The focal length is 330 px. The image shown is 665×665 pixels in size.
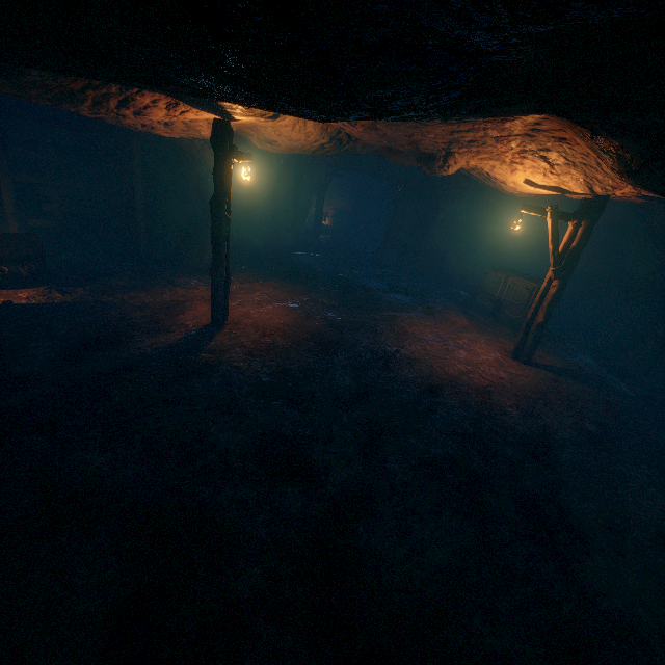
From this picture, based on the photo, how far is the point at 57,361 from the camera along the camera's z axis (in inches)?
253

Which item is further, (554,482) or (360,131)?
(360,131)

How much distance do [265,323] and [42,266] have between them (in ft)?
21.5

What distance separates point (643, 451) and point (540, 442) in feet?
7.39

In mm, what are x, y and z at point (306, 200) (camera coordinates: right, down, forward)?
(-1548, -7738, 19422)

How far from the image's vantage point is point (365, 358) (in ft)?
27.9

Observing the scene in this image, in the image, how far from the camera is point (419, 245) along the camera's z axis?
679 inches

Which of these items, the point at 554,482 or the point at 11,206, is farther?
the point at 11,206

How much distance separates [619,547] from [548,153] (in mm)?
6929

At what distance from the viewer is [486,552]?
171 inches

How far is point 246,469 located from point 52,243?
12.8 m

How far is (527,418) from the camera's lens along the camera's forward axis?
7.36m

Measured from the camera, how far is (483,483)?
5.43 meters

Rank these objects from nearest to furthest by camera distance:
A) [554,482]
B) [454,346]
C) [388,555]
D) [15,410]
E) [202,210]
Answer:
[388,555], [15,410], [554,482], [454,346], [202,210]

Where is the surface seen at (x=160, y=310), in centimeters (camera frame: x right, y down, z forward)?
(-473, -61, 914)

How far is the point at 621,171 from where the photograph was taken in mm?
4117

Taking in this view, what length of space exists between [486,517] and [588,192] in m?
7.34

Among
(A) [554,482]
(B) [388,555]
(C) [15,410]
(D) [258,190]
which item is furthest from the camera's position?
(D) [258,190]

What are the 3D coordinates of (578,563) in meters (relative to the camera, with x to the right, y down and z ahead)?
(3.29, 3.09, 4.45)

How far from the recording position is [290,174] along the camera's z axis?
16750 mm

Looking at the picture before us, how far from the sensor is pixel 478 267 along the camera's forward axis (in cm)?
1642

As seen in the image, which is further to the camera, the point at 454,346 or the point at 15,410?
the point at 454,346

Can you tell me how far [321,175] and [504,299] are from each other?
1284 centimetres
